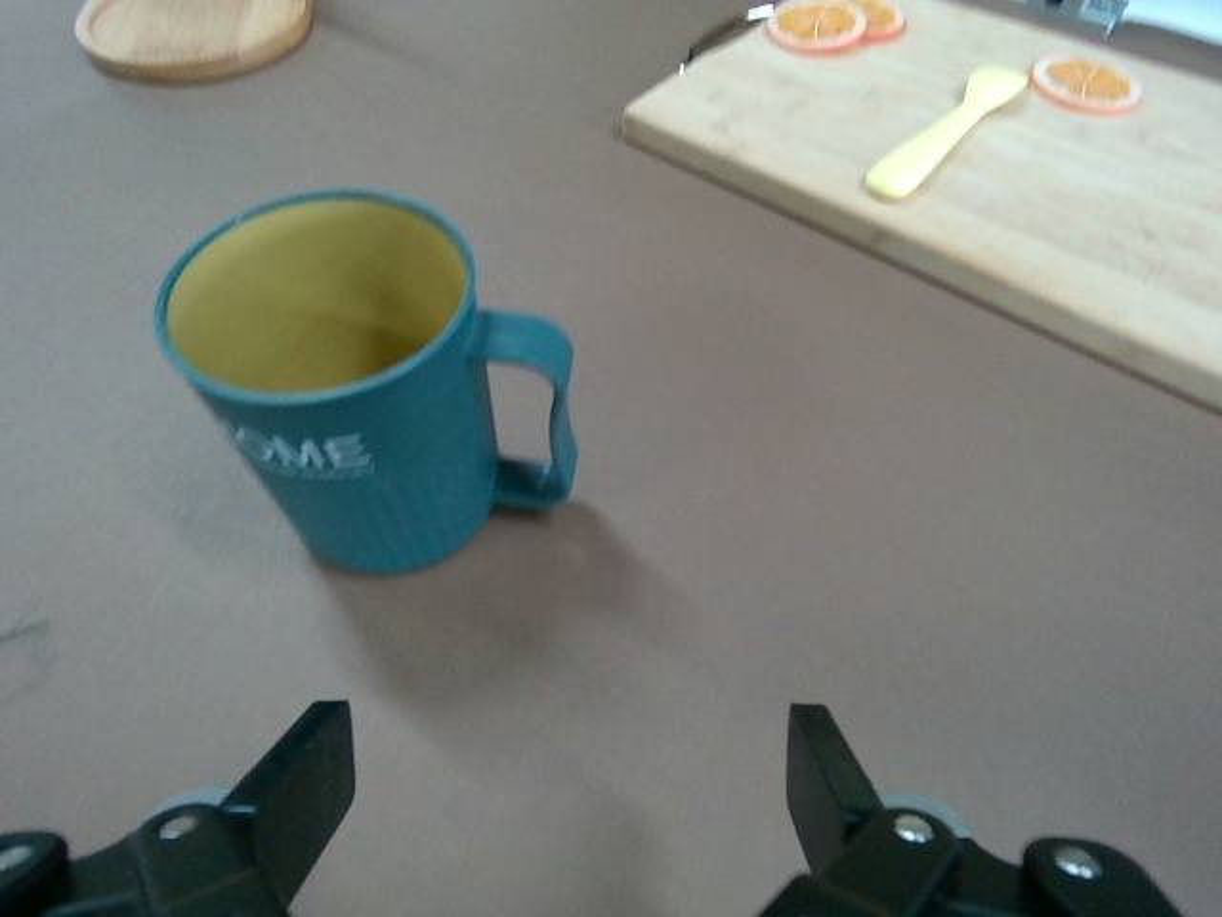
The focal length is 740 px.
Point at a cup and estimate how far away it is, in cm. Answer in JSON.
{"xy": [344, 402], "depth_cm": 17.7}
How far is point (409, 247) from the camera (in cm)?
22.6
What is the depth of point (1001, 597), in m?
0.25
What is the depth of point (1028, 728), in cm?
22.5
